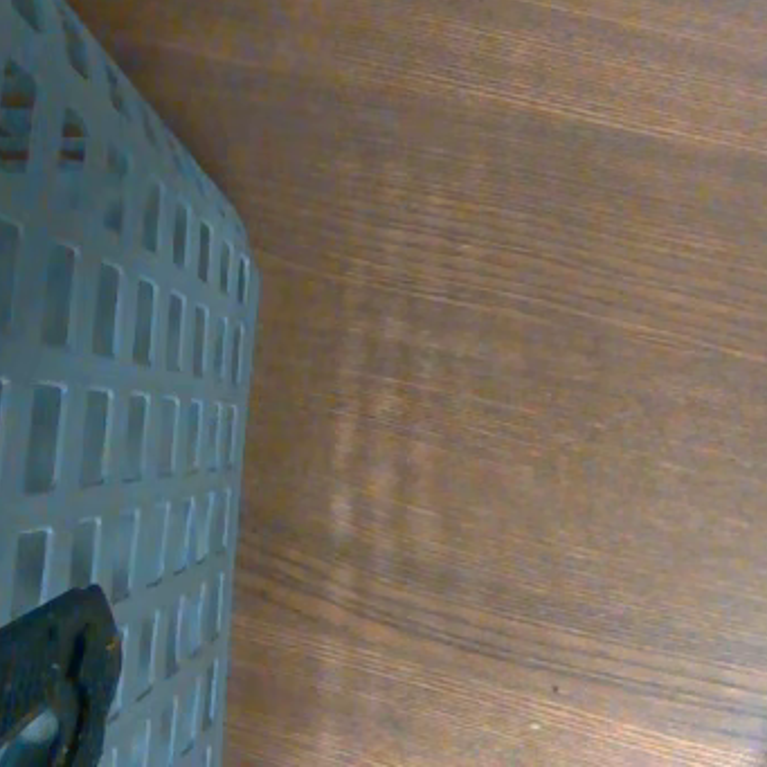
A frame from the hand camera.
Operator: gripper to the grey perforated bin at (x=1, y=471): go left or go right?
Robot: left
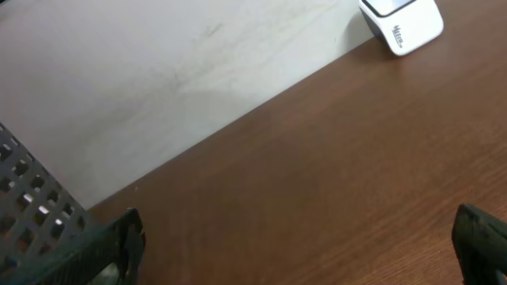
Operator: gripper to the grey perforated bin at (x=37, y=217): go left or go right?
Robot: left
